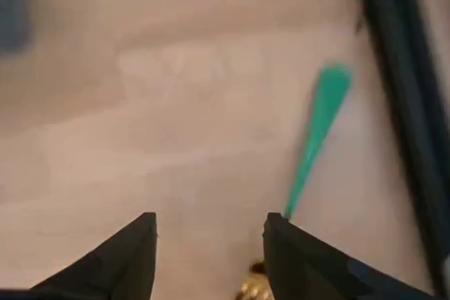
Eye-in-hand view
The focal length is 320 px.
<question>Would the fork near 311,147 have to move rightward in the picture to reach its centre?</question>
<answer>no</answer>
<question>Scanning the image from right to left, is the fork near 311,147 passed before the black frame rail near 415,138?</question>
<answer>no</answer>
<question>Do you disagree or agree: the gripper isn't to the right of the black frame rail near 415,138 in the wrist camera image.</question>
<answer>agree</answer>
